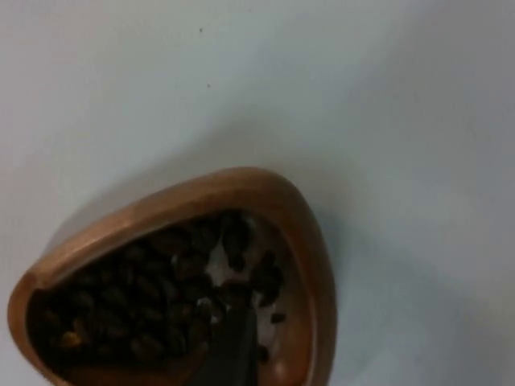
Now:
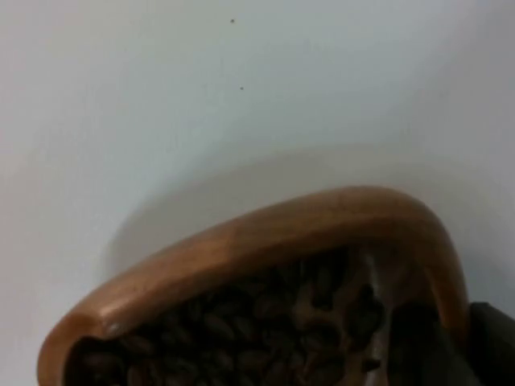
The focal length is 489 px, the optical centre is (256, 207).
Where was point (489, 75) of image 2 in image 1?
[414, 76]
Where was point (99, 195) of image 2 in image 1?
[83, 175]
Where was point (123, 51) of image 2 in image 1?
[105, 50]
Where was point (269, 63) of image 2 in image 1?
[231, 62]
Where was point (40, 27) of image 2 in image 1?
[33, 28]
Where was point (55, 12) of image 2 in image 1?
[46, 15]
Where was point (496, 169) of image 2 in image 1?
[420, 154]
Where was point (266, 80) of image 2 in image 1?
[229, 77]
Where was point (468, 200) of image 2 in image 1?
[398, 181]
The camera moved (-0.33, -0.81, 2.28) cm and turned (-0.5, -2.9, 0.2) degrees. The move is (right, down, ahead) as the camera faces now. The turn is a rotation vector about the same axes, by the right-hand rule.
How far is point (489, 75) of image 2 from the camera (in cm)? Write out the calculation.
Match in image 1: (414, 76)
Lens distortion: small
With the camera's turn undone = (414, 76) rotated by (0.5, 2.9, -0.2) degrees = (442, 68)
Shift in x = 442 − 489 = -47 px
Pixels from centre = 442 − 256 = 186 px
Depth = (focal length × move right − pixels from centre × move ahead) / shift = (489 × (-0.33) − 186 × 2.28) / (-47) = (-161.37 − 424.08) / (-47) = -585.45 / (-47) = 12.5 cm
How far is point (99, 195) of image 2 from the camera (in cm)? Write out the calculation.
Match in image 1: (83, 175)
Lens distortion: small
With the camera's turn undone = (83, 175) rotated by (0.5, 2.9, -0.2) degrees = (110, 172)
Shift in y = 172 − 195 = -23 px
Pixels from centre = 172 − 207 = -35 px
Depth = (focal length × move down − pixels from centre × move ahead) / shift = (489 × (-0.81) − (-35) × 2.28) / (-23) = (-396.09 − (-79.8)) / (-23) = -316.29 / (-23) = 13.8 cm
